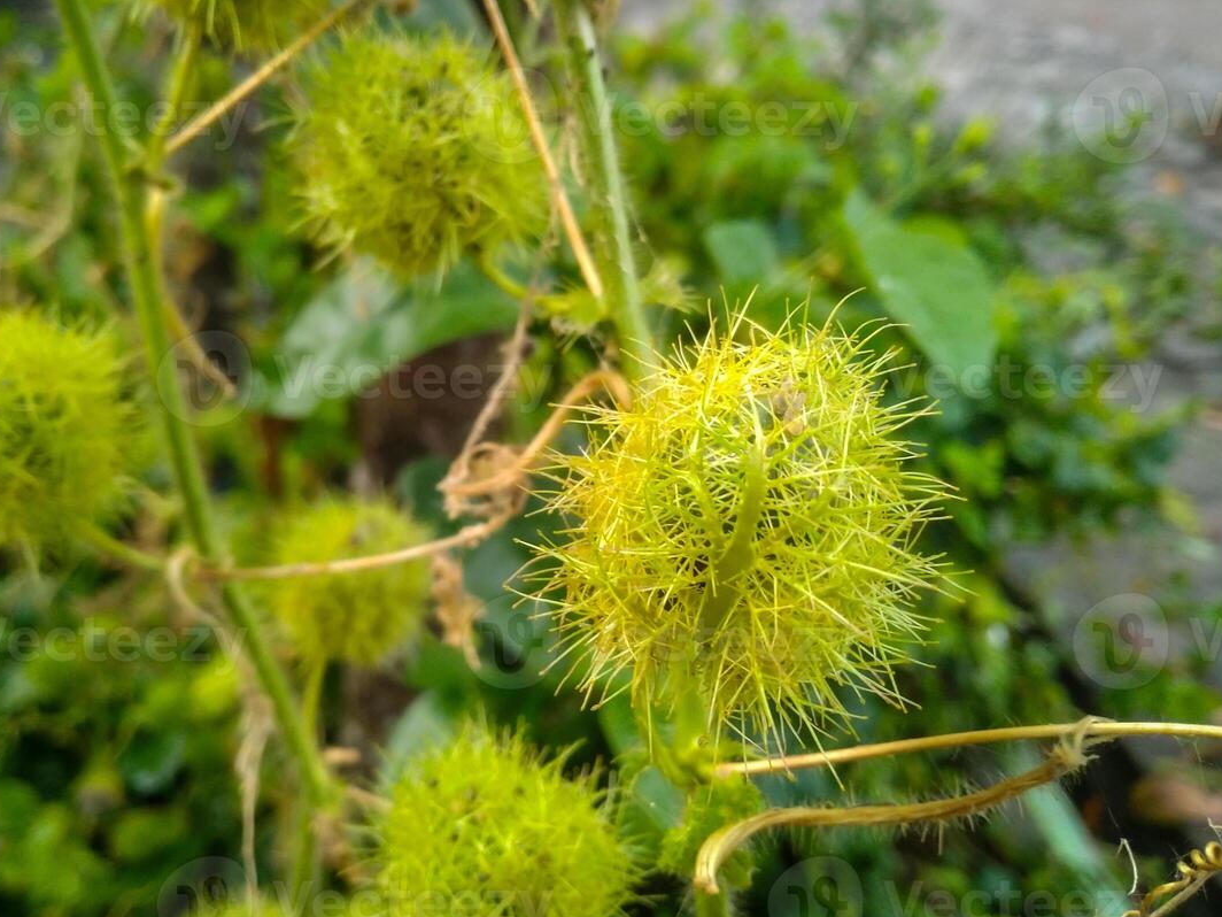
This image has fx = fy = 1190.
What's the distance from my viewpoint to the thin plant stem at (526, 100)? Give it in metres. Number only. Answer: 0.125
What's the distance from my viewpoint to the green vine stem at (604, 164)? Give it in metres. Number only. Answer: 0.118
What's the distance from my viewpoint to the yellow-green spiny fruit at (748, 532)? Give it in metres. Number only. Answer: 0.089
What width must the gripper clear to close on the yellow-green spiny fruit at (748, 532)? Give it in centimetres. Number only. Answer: 3.3
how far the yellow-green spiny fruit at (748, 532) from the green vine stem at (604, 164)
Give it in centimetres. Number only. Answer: 4.5
